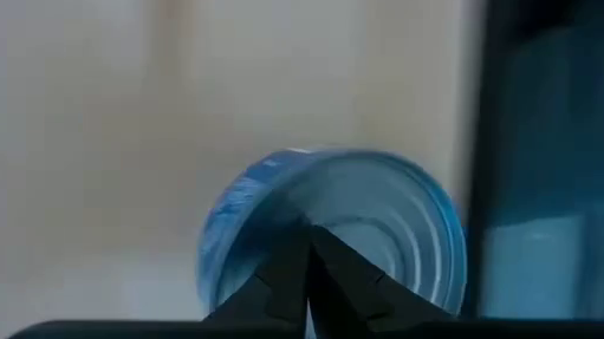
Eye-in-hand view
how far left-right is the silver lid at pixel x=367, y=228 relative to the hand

Right by 16mm

